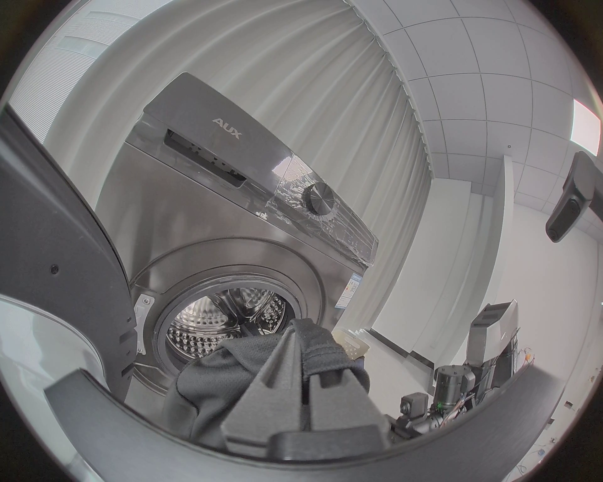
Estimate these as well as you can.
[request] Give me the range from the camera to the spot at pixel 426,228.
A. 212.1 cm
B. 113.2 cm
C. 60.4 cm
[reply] A. 212.1 cm
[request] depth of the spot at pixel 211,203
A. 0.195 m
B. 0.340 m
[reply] A. 0.195 m
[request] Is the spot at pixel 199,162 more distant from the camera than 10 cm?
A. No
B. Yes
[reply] B. Yes
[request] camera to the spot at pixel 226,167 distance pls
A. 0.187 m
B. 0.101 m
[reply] A. 0.187 m
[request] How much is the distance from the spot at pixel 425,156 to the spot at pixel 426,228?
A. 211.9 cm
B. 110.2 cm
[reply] B. 110.2 cm
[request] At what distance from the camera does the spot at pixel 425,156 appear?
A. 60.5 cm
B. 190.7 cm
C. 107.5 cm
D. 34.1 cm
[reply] B. 190.7 cm
